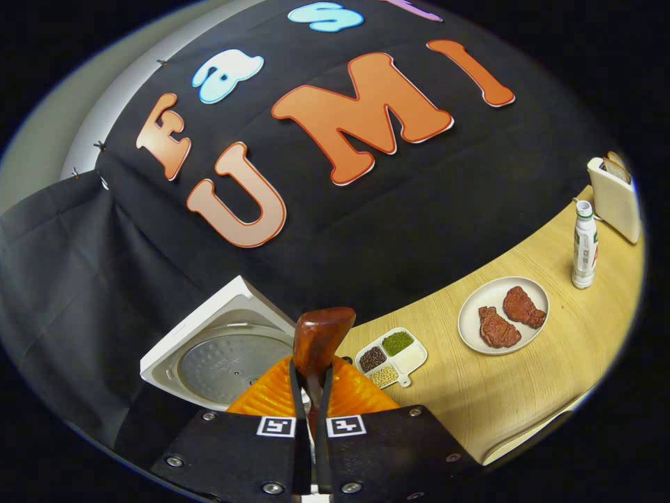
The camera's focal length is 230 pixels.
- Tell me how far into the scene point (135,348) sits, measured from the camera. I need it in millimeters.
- The range from the camera to point (135,348) is 418 mm.
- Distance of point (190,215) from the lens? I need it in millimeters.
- Seen from the camera, point (190,215) lies at a depth of 650 mm.
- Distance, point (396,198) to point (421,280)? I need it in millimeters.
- The Euclidean distance from point (396,198) to point (421,280) measures 299 mm.
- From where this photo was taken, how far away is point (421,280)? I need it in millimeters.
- The camera is separated from point (421,280) by 661 mm.
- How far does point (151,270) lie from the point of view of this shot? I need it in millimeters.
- From where the picture was taken, point (151,270) is about 622 mm away.
